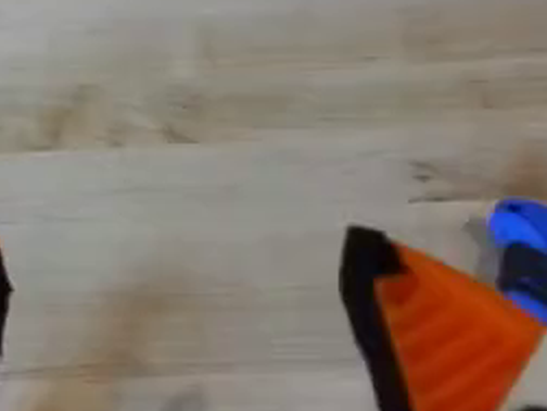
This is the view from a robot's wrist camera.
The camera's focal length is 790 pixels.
> Which of the surface at (144, 346) or the surface at (543, 88) is the shorter distance from the camera?
surface at (144, 346)
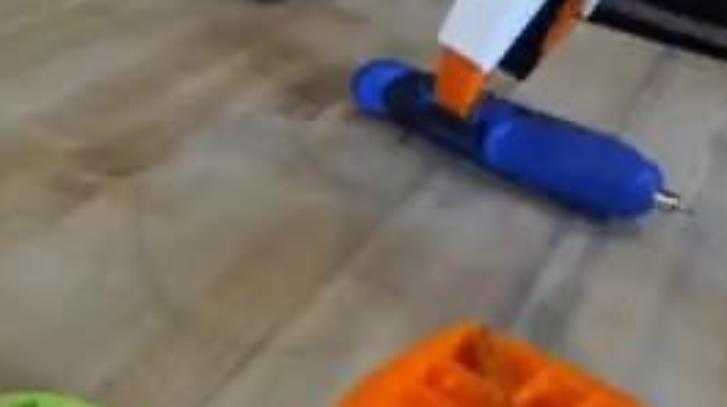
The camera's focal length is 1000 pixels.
> Which of the surface at (238, 144) or the surface at (667, 67) is the shorter distance from the camera?
surface at (238, 144)
